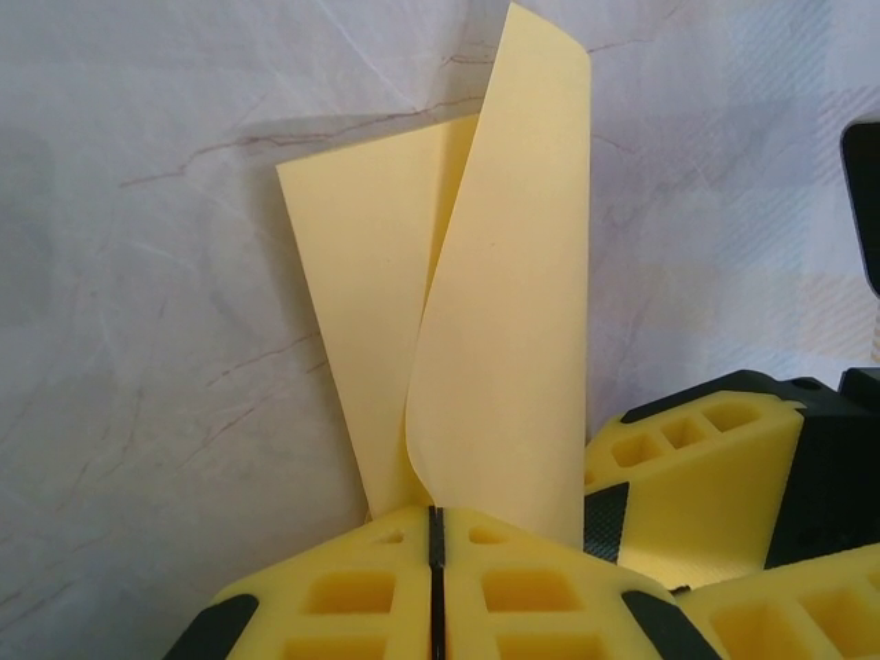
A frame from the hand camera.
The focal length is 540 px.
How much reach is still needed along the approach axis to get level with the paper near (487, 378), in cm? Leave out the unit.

1.3

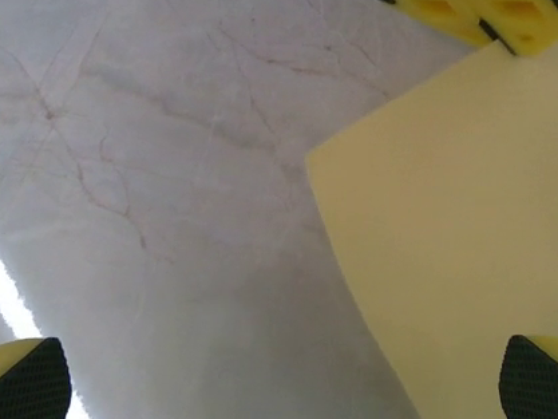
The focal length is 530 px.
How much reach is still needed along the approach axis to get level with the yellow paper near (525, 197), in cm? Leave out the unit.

6.5

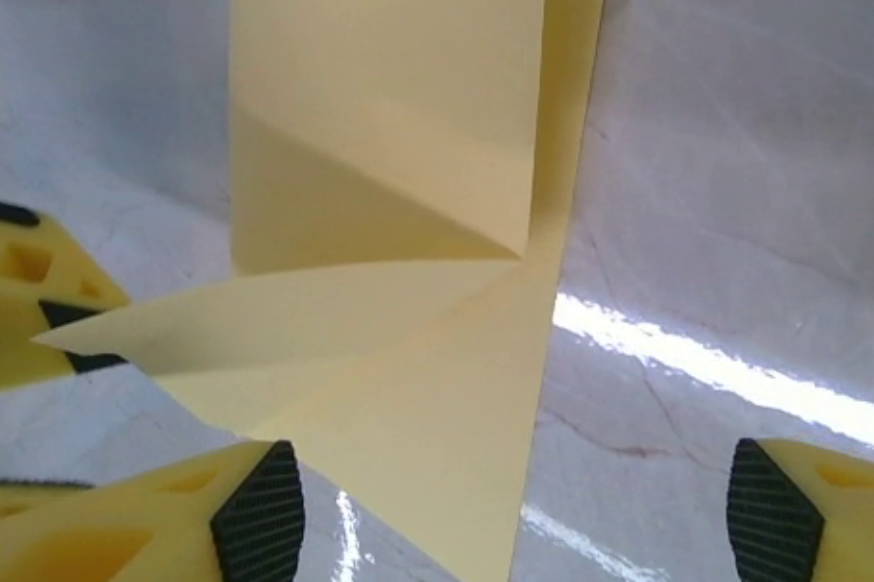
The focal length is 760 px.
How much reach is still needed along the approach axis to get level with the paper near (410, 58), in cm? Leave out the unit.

8.0

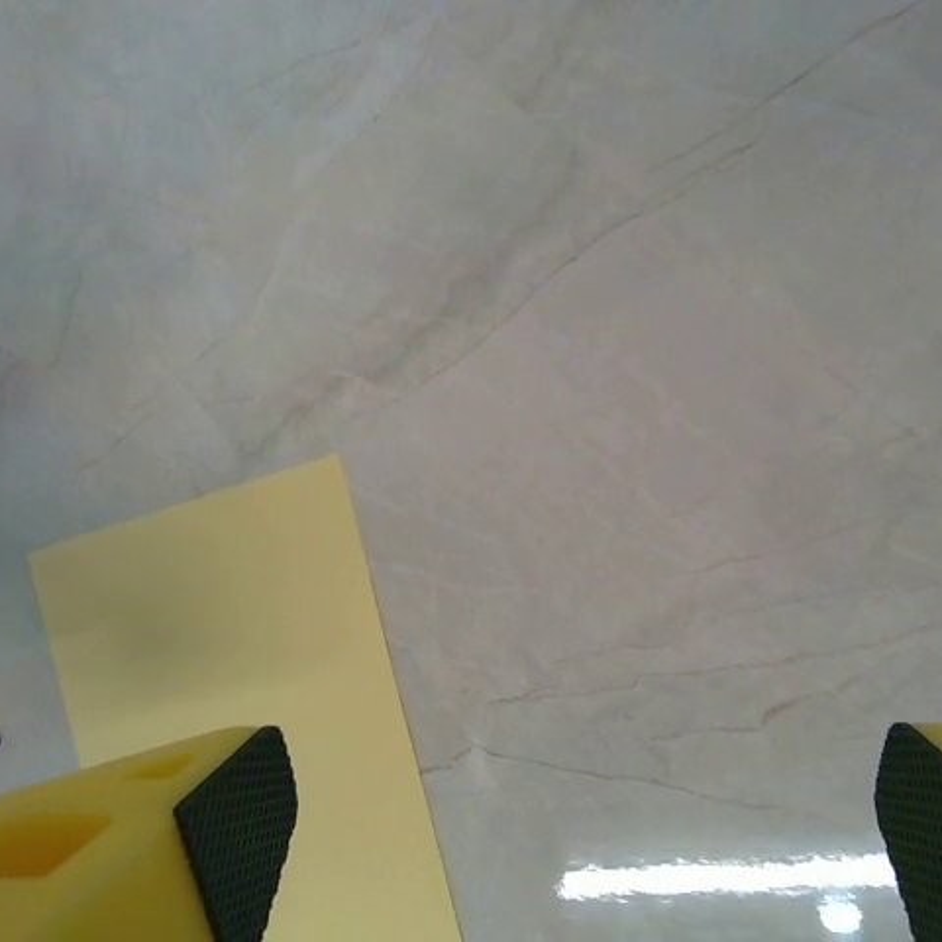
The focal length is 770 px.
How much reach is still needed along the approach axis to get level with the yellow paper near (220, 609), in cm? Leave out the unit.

16.4

